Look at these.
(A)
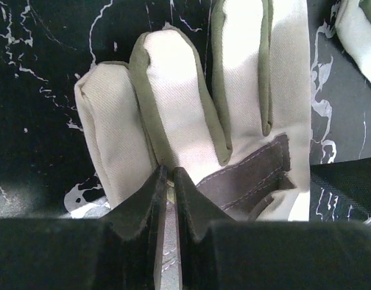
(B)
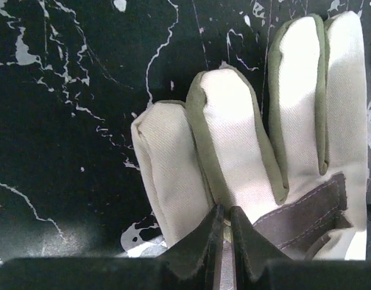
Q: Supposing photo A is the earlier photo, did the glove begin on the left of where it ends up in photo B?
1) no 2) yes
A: 2)
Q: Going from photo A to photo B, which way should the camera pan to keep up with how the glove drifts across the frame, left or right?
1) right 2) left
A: 1)
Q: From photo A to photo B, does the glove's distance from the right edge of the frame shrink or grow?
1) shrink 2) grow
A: 1)
